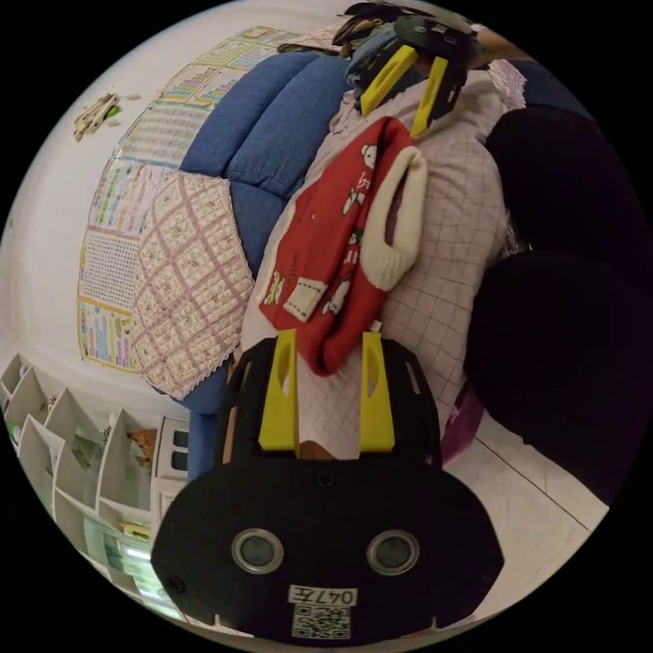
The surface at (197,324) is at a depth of 0.793 m.
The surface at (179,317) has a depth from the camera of 0.765 m.
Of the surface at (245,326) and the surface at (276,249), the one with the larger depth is the surface at (245,326).
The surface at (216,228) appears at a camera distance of 0.672 m.
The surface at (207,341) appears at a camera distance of 0.827 m.
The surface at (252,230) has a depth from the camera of 0.738 m.
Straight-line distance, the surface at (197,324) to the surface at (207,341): 0.096 m.
